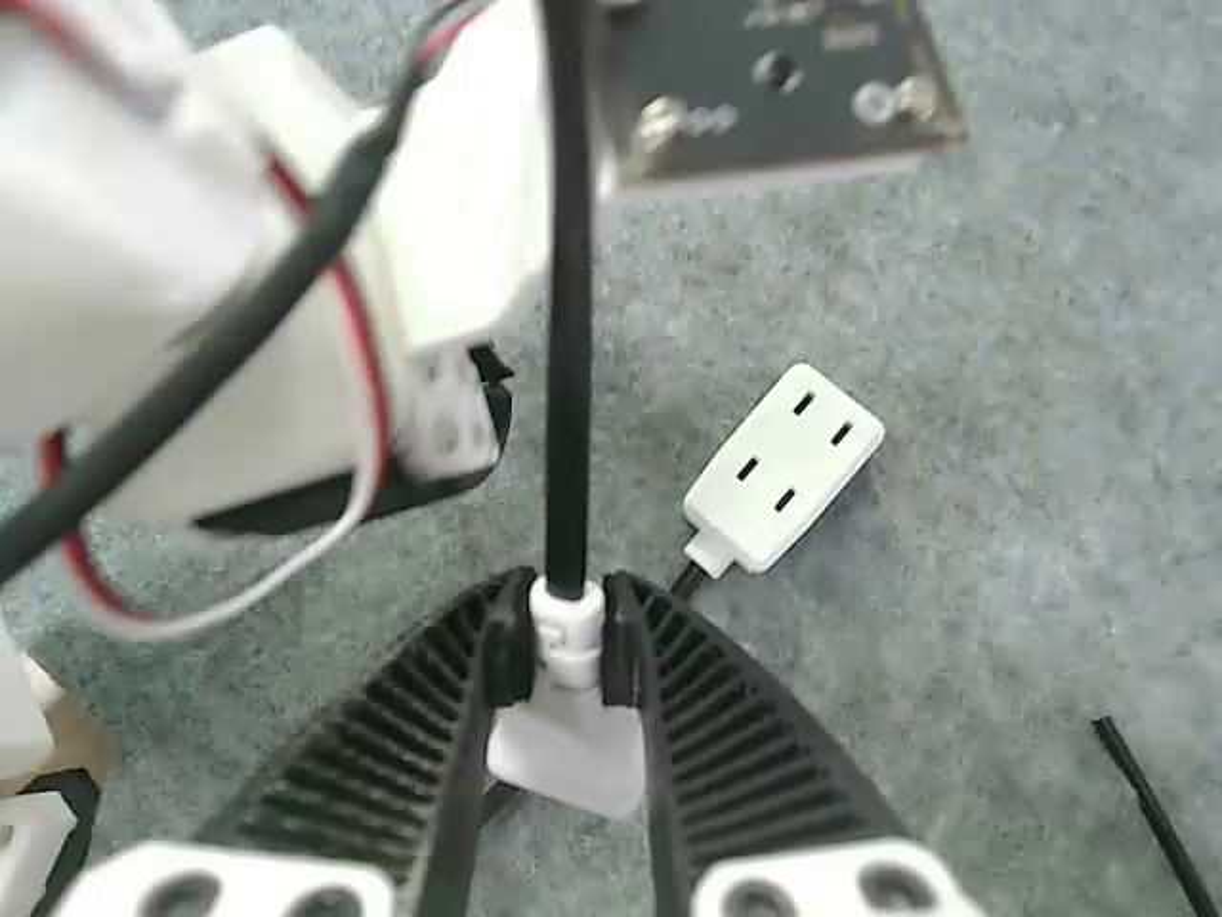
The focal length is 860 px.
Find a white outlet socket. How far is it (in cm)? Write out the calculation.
Location: (783, 470)
Opposite edges: (697, 566), (845, 394)
Span in the image = sqrt((845 - 697)^2 + (566 - 394)^2) = 227 px
True span: about 6.0 cm
Depth = focal length * true span / span in the image = 860 * 6.0 / 227 = 22.7 cm
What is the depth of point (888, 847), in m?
0.08
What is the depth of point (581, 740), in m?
0.14
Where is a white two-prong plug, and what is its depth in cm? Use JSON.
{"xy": [568, 738], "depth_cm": 14.1}
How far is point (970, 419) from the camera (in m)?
0.26
